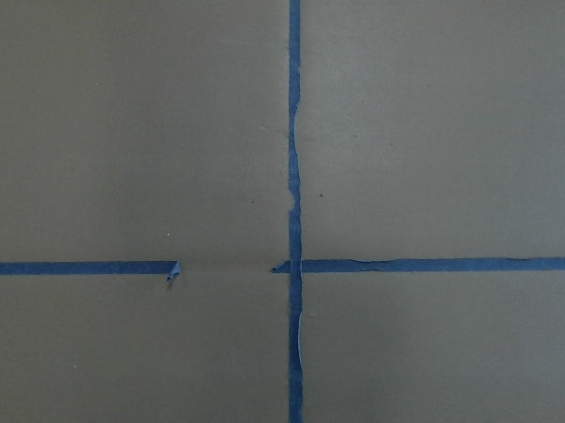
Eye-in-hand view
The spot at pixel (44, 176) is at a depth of 357 mm.
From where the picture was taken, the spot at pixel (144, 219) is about 346 mm away.
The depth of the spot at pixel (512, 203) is 347 mm.
